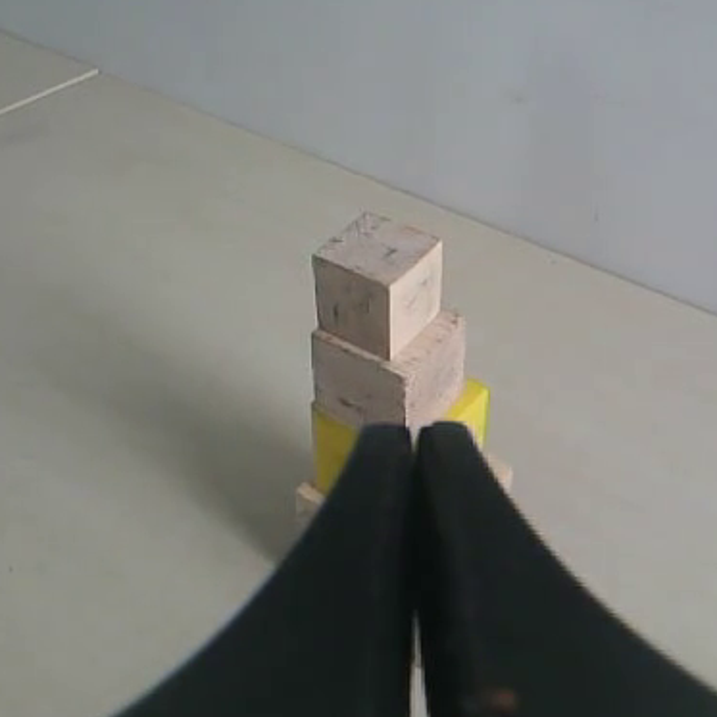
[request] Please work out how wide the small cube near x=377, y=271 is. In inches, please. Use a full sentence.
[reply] To fit around the small cube near x=377, y=271, the fingers should spread 2.4 inches.
